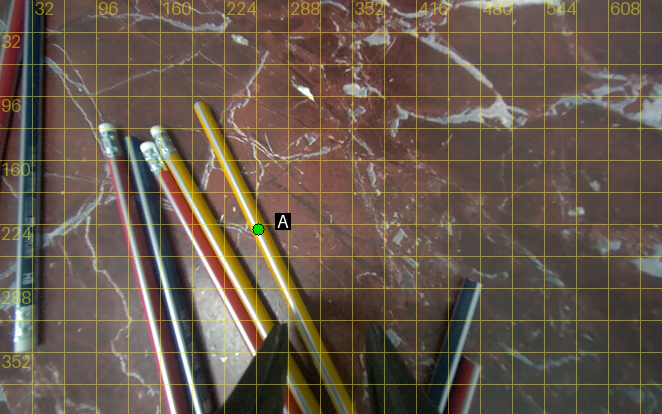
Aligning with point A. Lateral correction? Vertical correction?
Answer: Left 34 mm, up 26 mm
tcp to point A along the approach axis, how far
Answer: 34 mm
